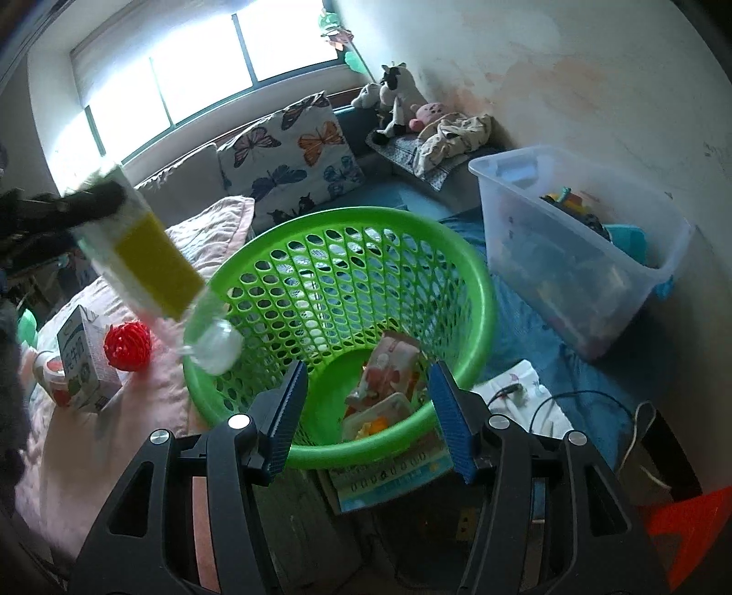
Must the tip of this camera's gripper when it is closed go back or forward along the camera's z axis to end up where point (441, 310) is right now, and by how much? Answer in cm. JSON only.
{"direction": "forward", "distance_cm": 17.1}

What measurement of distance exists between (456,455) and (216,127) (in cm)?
212.4

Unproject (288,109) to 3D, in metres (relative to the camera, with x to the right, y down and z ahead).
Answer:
(-0.346, -0.809, 0.998)

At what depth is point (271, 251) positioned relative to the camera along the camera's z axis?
0.309 m

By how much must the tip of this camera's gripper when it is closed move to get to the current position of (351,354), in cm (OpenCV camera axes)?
(-2.8, 6.0, 32.1)

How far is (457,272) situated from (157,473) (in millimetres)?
253

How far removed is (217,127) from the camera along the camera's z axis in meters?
1.476

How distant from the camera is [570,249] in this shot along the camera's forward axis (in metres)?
0.353

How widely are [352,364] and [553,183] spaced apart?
671 millimetres

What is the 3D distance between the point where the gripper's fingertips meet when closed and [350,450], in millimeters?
49

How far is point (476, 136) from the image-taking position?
73.2 cm

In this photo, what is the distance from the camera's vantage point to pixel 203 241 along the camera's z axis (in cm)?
40.2

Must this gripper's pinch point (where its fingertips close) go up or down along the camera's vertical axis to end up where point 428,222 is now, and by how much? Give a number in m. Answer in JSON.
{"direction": "up", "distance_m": 0.110}

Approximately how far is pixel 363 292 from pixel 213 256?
8.56 inches

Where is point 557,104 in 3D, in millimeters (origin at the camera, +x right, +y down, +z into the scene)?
(478, -483, 468)

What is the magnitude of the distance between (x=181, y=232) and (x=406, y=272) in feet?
1.536

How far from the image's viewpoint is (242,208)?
488 mm

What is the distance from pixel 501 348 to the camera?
47.4 centimetres

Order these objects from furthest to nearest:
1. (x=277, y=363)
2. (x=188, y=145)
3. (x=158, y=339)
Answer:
1. (x=188, y=145)
2. (x=277, y=363)
3. (x=158, y=339)

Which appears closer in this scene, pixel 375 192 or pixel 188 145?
pixel 375 192

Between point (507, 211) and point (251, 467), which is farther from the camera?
point (507, 211)

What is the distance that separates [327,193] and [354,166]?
180mm

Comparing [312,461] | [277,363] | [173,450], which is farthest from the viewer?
[277,363]

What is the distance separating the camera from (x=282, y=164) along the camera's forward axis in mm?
1050

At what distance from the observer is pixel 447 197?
0.823 metres

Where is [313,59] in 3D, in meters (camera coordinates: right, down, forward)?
(-0.400, -1.718, 1.489)

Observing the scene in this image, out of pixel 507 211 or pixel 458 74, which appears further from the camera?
pixel 458 74
